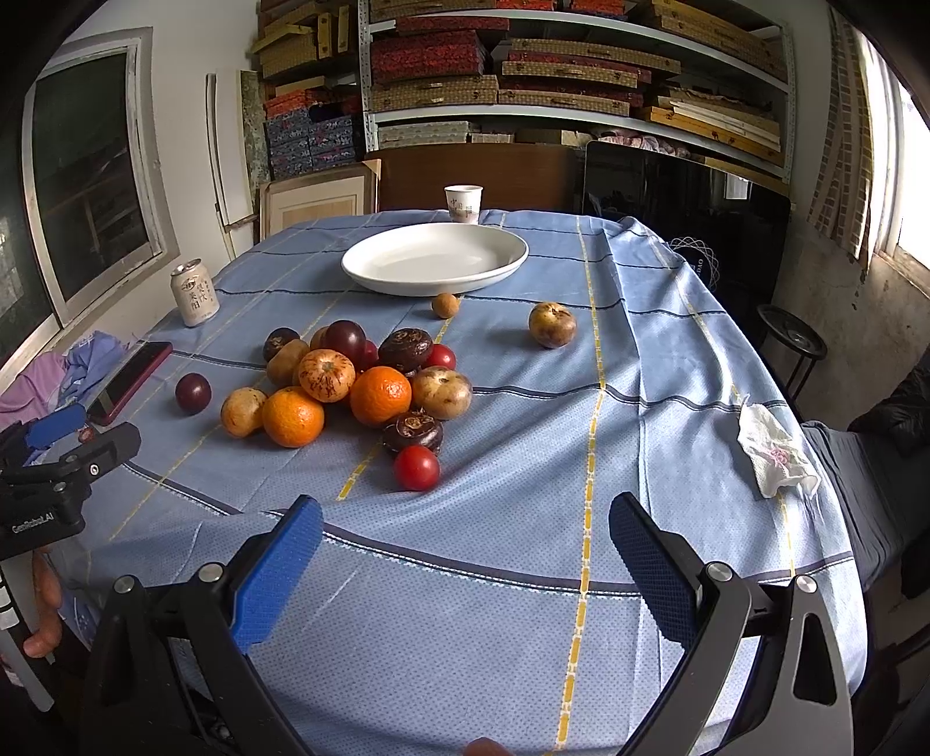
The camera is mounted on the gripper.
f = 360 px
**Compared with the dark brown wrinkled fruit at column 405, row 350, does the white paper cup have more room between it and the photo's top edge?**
No.

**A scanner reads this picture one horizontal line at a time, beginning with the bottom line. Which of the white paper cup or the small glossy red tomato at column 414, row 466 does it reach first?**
The small glossy red tomato.

